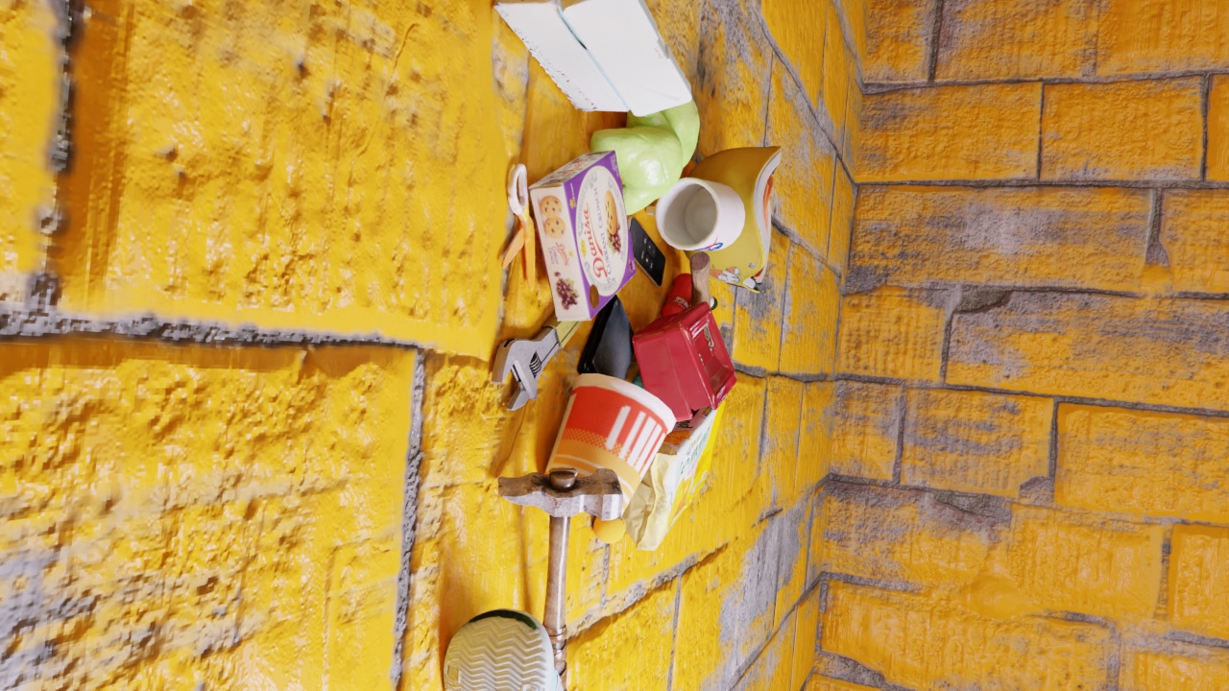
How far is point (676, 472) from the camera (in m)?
1.199
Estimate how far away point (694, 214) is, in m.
1.119
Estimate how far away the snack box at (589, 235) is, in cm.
92.9
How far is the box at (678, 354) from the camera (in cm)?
115.2
